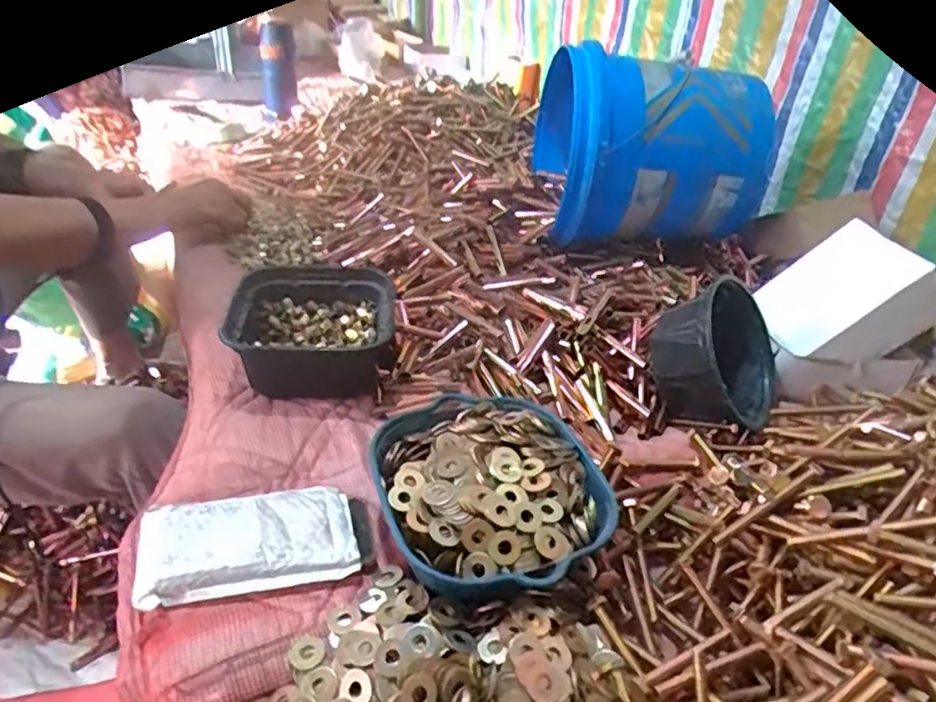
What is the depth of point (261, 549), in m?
0.511
